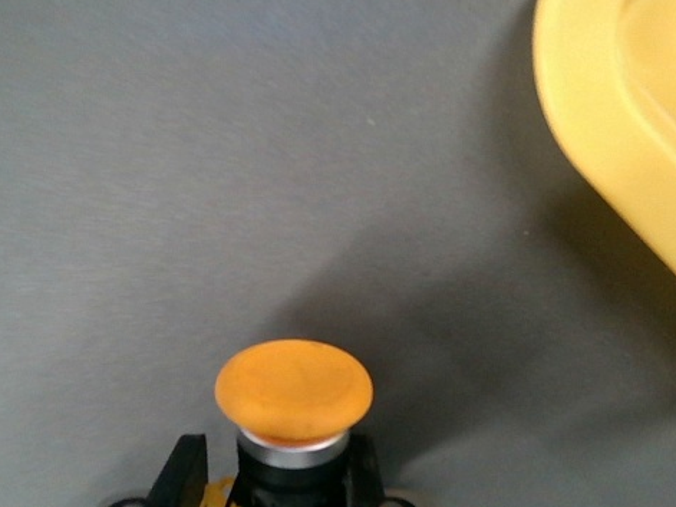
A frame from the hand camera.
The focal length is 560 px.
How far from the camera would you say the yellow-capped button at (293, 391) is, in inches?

I'd say 5.2 in.

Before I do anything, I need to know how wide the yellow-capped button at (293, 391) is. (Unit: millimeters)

About 38 mm across.

